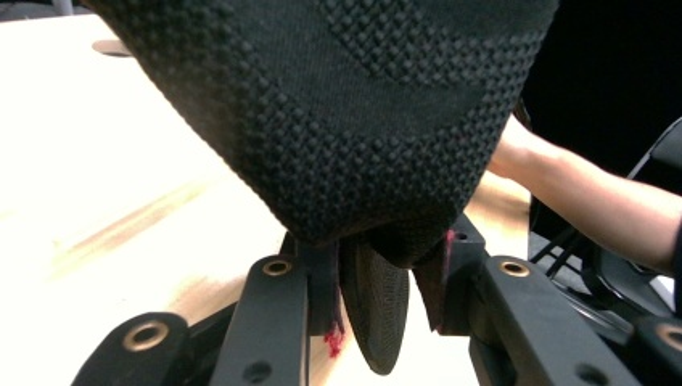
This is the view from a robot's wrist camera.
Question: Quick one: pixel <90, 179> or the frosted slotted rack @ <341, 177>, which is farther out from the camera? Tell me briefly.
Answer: The camera can't see the frosted slotted rack from here.

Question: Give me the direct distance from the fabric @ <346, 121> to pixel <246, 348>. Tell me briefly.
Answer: The distance is about 0.037 metres.

